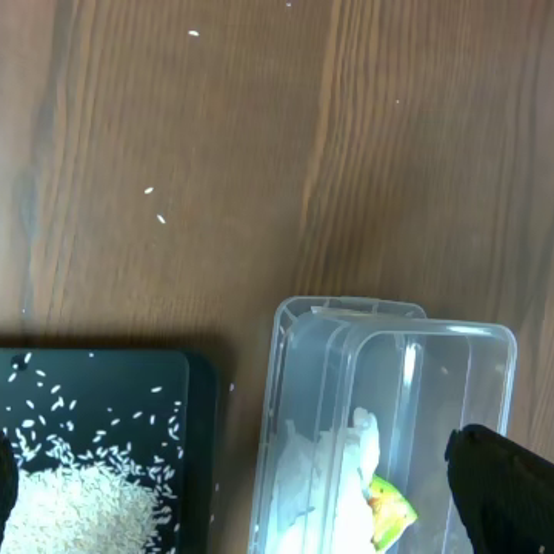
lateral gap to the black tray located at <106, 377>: left 8.4 centimeters
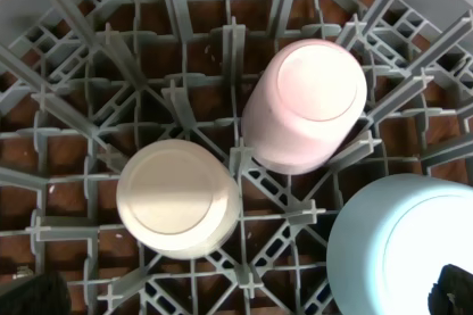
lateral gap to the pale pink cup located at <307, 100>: right 3.4 centimeters
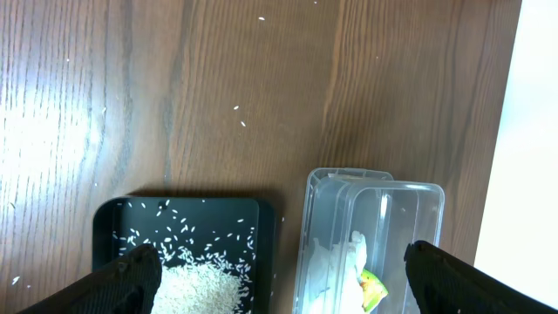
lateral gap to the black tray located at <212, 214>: left 8.4 centimeters
